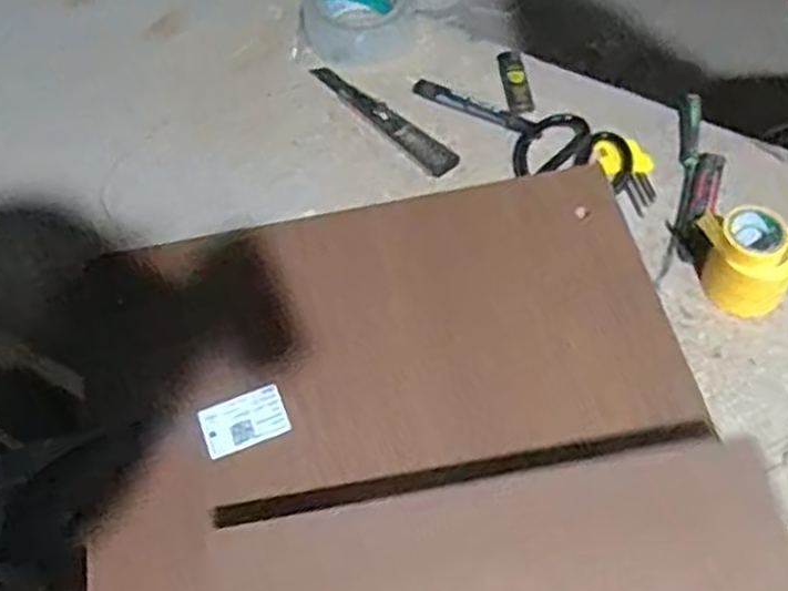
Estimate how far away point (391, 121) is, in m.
0.82
